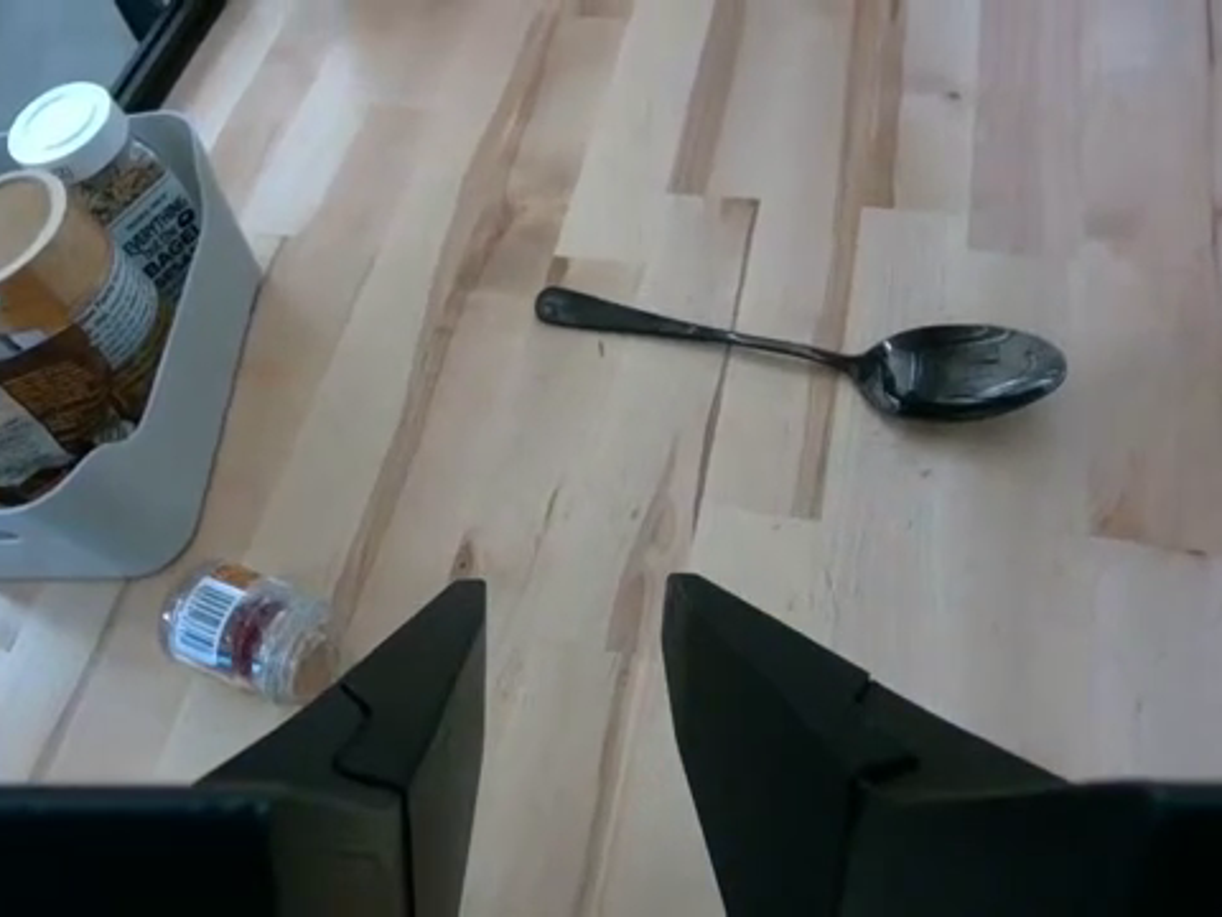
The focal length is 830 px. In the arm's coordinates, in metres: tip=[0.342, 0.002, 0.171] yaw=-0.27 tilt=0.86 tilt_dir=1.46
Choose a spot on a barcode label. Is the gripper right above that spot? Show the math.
Barcode label: pixel (210, 602)
Spot straight below the gripper: (641, 791)
Error right in the picture ≈ -0.143 m
Error up in the picture ≈ 0.061 m
Picture right, in the arm's axes = (cos(yaw), sin(yaw)) = (cos(-0.27), sin(-0.27)) = (0.964, -0.267)
Picture up, in the arm's axes = (-sin(yaw), cos(yaw)) = (0.267, 0.964)
Move = error right × picture right + error up × picture up = -0.143 × (0.964, -0.267) + 0.061 × (0.267, 0.964) = (-0.122, 0.097) m
New position = tip + move = (0.342, 0.002) + (-0.122, 0.097) = (0.220, 0.099) m
Length of the move = √((-0.122)² + 0.097²) = 0.156 m
Lined up (within 0.02 m)? 0.156 ≥ 0.02, so no
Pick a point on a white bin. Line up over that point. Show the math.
White bin: pixel (108, 526)
Spot straight below the gripper: (641, 791)
Error right in the picture ≈ -0.187 m
Error up in the picture ≈ 0.092 m
Picture right, in the arm's axes = (cos(yaw), sin(yaw)) = (cos(-0.27), sin(-0.27)) = (0.964, -0.267)
Picture up, in the arm's axes = (-sin(yaw), cos(yaw)) = (0.267, 0.964)
Move = error right × picture right + error up × picture up = -0.187 × (0.964, -0.267) + 0.092 × (0.267, 0.964) = (-0.156, 0.139) m
New position = tip + move = (0.342, 0.002) + (-0.156, 0.139) = (0.186, 0.141) m
Length of the move = √((-0.156)² + 0.139²) = 0.209 m
Lined up before moving (within 0.02 m)? 0.209 ≥ 0.02, so no
